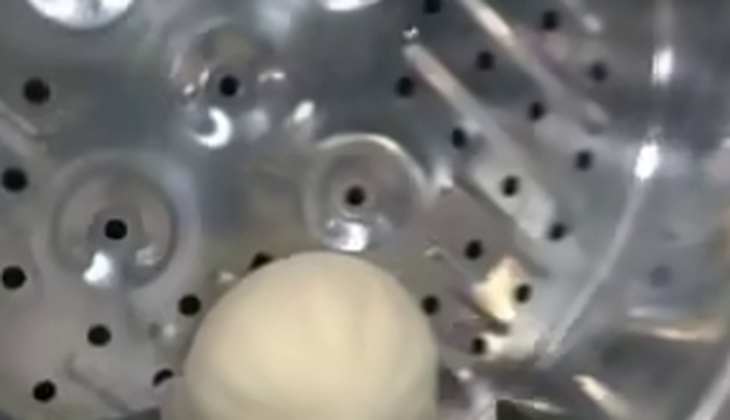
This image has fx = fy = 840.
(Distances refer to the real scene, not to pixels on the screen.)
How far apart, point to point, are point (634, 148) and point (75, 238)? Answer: Approximately 173 mm.
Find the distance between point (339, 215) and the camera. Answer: Approximately 252 mm.
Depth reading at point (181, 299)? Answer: Approximately 247 mm.
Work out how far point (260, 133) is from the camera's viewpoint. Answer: Approximately 242 mm.
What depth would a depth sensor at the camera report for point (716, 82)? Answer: Approximately 252 mm.
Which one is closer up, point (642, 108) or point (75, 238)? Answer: Point (75, 238).
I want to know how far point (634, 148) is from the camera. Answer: Approximately 271 mm.
